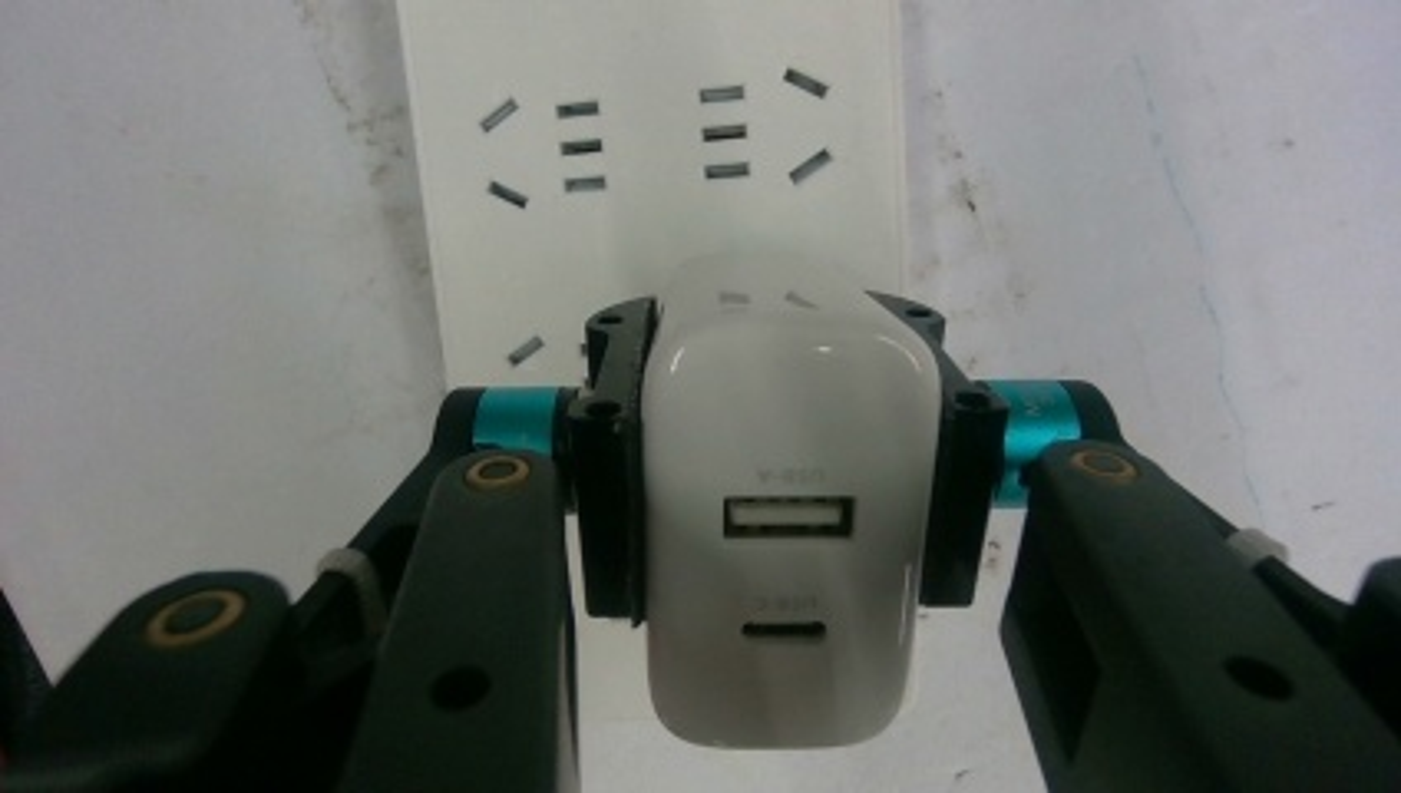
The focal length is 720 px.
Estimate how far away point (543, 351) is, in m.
0.133
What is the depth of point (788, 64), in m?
0.120
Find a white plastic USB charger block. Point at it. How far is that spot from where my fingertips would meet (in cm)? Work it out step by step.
Where the fingertips would meet: pixel (756, 437), depth ≈ 11.2 cm
White plastic USB charger block: pixel (778, 510), depth ≈ 8.4 cm
Forward = object depth − fingertip depth = 8.4 − 11.2 = -2.8 cm
Right of the fingertips ≈ 0.0 cm
Down from the fingertips ≈ 0.7 cm
Distance = √(forward² + right² + down²) = √((-2.8)² + 0.0² + 0.7²) = 2.9 cm
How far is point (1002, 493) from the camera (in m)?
0.090
